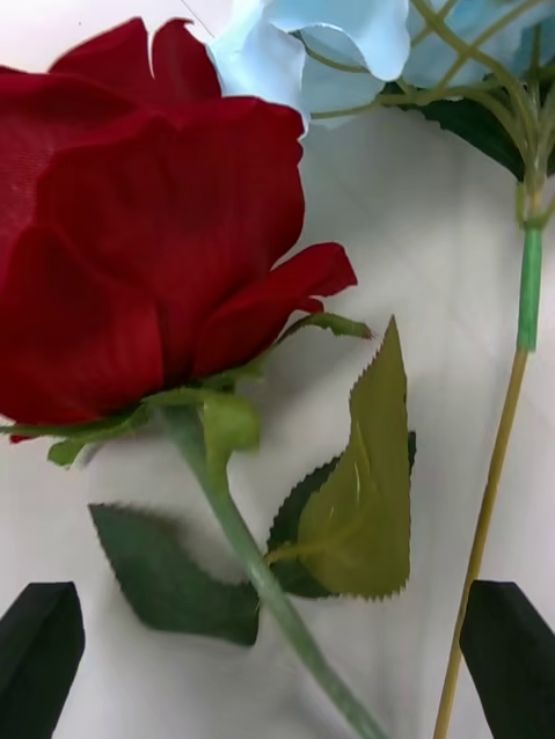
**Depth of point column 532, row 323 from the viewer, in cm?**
About 15.3 centimeters from the camera.

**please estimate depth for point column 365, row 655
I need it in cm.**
Around 13.3 centimeters.

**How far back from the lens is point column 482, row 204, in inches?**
The camera is 6.3 inches from point column 482, row 204.

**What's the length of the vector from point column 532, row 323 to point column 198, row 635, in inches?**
It comes to 5.7 inches.

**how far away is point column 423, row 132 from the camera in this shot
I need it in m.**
Looks like 0.159 meters.

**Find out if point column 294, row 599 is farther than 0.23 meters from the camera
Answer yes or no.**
no

